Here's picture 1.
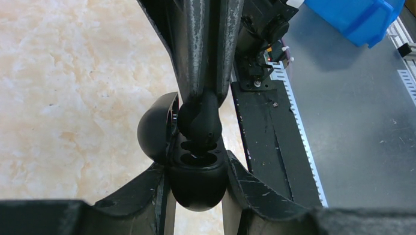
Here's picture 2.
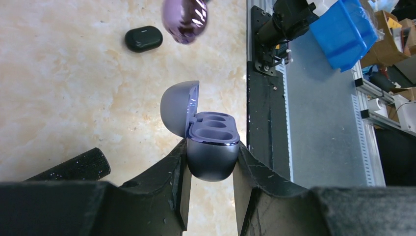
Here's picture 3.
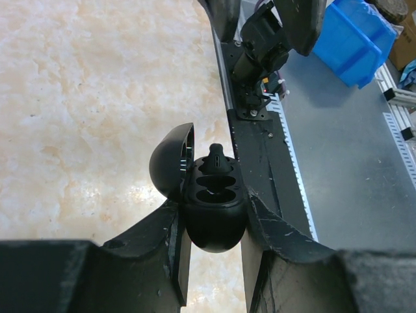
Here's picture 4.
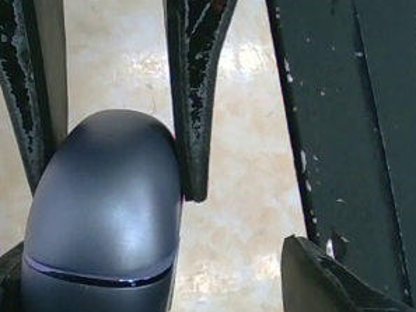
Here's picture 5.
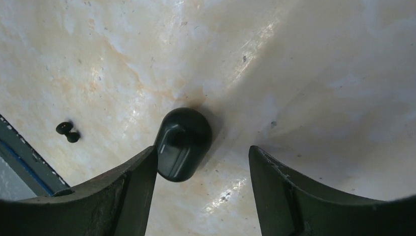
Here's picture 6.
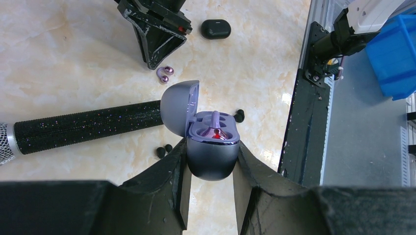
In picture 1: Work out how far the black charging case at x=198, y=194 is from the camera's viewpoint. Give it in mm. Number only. 98
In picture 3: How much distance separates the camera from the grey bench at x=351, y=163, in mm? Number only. 593
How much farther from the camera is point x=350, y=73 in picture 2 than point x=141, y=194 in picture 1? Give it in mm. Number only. 703
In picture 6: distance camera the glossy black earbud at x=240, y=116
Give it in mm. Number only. 413
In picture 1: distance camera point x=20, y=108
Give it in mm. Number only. 365
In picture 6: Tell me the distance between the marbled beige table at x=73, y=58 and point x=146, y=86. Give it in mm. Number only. 110
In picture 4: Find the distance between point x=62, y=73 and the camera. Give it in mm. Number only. 133
